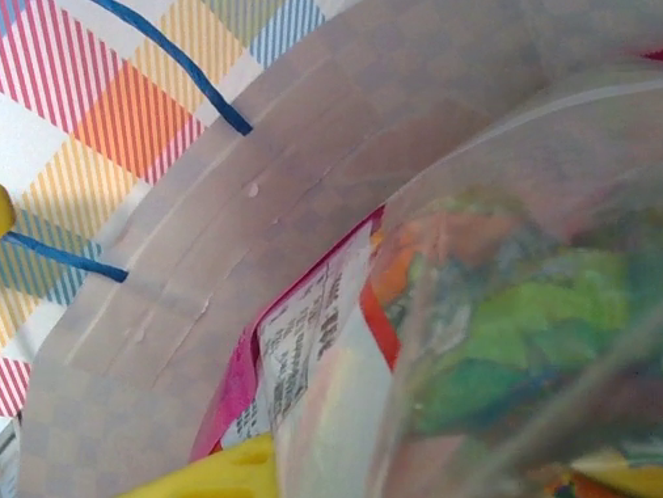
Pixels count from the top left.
Q: Depth of the spot at <101, 121> from the viewer in centimeters?
A: The spot at <101, 121> sits about 48.4 centimetres away.
Q: In terms of distance to the camera, which is greater: the spot at <164, 24> or the spot at <115, 358>?
A: The spot at <164, 24>, it's more distant.
Q: What is the depth separation between the spot at <151, 235> and the spot at <294, 228>, the farther of the two in centimeters?
A: Roughly 3.3 centimetres farther from the camera.
Q: distance from camera to the spot at <366, 88> in centimeters?
A: About 18.7 centimetres from the camera.
Q: If I'm looking through this camera, how far away is the spot at <85, 302> in centimeters?
A: Depth: 18.2 centimetres.
